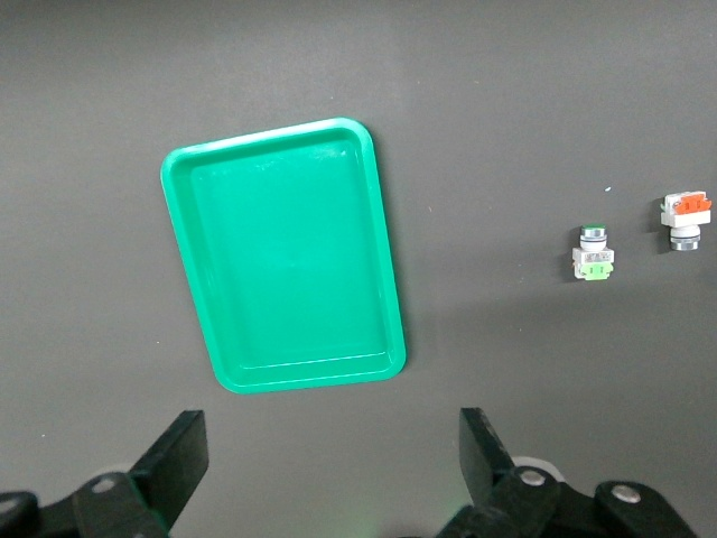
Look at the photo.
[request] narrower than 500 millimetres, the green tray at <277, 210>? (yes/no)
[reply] yes
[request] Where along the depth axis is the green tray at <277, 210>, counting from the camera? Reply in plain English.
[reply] The depth is 552 millimetres.
